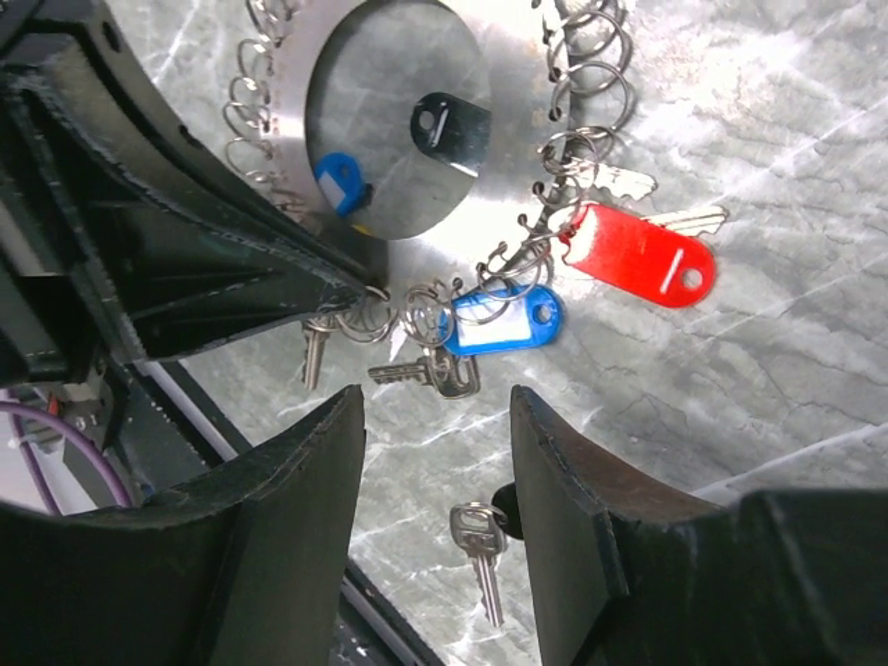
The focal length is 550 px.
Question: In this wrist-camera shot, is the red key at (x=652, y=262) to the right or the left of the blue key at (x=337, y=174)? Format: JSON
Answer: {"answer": "right"}

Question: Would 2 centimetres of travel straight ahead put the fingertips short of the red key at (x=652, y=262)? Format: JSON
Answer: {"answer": true}

